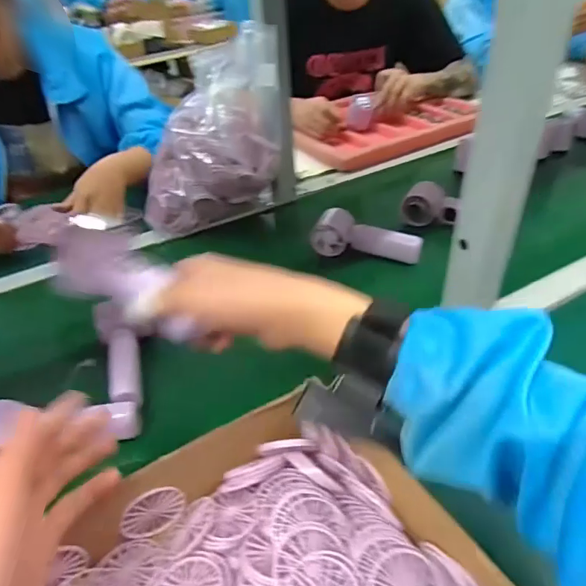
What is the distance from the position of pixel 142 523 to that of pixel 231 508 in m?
0.071

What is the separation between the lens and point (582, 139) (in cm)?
98.0

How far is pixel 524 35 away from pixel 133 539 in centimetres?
49.4

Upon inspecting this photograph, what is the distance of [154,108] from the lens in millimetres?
951

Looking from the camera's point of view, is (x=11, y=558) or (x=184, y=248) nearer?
(x=11, y=558)

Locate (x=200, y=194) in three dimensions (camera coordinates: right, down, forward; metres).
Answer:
(-0.146, -0.154, 0.704)

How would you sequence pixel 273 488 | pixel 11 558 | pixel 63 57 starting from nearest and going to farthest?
1. pixel 11 558
2. pixel 273 488
3. pixel 63 57

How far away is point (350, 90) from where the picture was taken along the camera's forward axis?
1.207 metres

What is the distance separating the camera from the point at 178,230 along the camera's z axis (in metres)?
0.754

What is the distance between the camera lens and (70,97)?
89.6 cm

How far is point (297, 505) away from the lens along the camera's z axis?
0.333m

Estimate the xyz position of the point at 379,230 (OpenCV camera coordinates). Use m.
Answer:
(0.124, -0.090, 0.647)

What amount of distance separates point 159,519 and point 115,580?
5.1 centimetres

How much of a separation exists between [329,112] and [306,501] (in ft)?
2.656

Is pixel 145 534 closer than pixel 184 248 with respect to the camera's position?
Yes

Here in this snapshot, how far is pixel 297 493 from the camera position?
340mm

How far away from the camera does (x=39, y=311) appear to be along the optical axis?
87.0 cm

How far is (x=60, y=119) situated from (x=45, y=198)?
17.4cm

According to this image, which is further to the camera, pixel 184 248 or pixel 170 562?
pixel 184 248

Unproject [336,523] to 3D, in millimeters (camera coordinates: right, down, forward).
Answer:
(32, 170, 330)

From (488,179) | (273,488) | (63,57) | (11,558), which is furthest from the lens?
(63,57)

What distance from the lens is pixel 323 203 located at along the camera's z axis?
1.144 m

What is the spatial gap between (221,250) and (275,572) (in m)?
0.584
